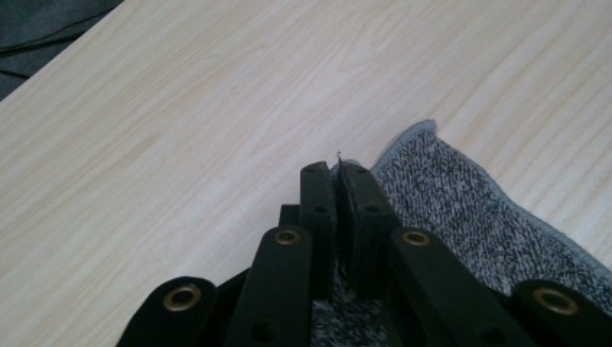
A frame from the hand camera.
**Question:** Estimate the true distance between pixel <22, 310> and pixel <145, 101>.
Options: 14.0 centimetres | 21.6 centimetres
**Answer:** 14.0 centimetres

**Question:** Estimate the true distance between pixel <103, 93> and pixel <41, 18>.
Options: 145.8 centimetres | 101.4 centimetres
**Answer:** 145.8 centimetres

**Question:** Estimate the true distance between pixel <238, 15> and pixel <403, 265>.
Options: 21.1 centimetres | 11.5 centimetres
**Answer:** 21.1 centimetres

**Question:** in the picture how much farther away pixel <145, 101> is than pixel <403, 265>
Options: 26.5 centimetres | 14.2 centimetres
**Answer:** 14.2 centimetres

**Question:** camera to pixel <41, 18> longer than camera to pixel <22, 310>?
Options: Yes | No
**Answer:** Yes

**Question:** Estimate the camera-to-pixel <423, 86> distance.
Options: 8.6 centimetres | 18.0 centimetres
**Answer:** 18.0 centimetres

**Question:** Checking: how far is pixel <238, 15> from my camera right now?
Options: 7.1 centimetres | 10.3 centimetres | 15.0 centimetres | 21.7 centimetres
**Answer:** 21.7 centimetres

